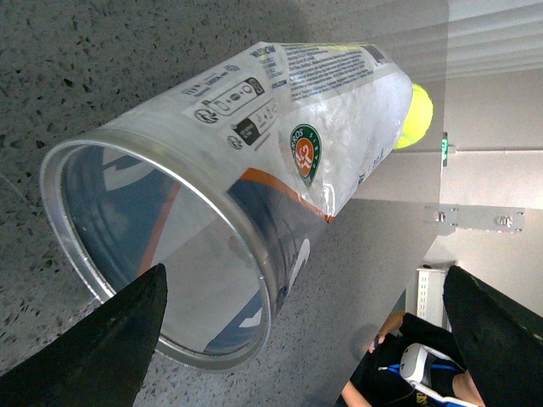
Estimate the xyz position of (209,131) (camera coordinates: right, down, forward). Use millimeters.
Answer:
(-16, -21, 91)

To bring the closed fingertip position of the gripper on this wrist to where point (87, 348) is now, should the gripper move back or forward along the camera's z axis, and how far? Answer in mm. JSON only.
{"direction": "back", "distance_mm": 35}

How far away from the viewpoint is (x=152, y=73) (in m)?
0.133

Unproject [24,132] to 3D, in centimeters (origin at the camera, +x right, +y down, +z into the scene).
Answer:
(-7.2, -2.2, 9.7)

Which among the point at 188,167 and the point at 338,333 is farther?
the point at 338,333

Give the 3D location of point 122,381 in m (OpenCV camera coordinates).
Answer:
(-0.034, 0.040, 0.077)

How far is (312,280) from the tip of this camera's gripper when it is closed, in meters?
0.183

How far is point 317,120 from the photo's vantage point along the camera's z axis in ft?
0.452

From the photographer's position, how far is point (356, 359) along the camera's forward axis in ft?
1.336

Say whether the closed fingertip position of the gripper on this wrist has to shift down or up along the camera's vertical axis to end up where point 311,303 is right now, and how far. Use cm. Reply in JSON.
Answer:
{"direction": "down", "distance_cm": 5.8}

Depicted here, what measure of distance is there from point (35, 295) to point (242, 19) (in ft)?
0.523

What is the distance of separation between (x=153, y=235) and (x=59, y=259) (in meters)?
0.034

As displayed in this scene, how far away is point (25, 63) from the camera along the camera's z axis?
9.6 centimetres

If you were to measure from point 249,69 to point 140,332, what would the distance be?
9.1 cm

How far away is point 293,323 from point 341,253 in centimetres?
10.4

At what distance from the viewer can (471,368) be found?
8.8 cm

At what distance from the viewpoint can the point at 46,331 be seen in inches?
4.22

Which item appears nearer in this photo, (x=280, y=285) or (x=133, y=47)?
(x=280, y=285)

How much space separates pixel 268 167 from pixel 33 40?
0.078m

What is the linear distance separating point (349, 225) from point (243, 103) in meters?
0.262

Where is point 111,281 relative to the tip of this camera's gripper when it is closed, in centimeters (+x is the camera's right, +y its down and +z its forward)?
(-6.7, 0.5, 2.0)

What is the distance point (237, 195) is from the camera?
0.086 metres

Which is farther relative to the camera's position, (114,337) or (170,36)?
(170,36)

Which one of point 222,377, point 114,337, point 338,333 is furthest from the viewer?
point 338,333

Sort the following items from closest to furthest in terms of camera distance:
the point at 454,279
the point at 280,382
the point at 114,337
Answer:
the point at 114,337 → the point at 454,279 → the point at 280,382

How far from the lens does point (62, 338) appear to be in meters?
0.069

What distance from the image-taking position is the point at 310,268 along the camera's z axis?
274mm
